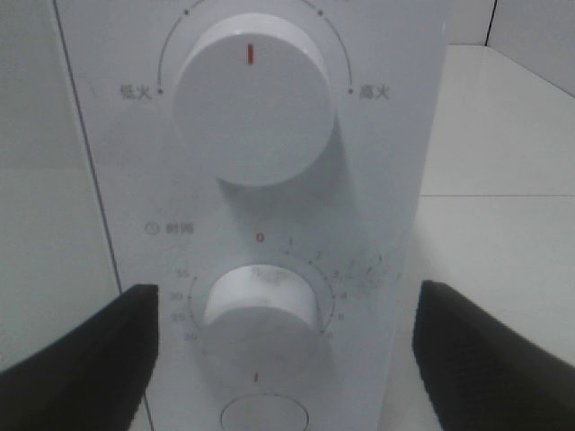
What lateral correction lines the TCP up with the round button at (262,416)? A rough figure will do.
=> 9 mm to the left.
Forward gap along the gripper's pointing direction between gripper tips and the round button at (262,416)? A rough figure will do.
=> 35 mm.
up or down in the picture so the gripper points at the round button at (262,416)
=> Down.
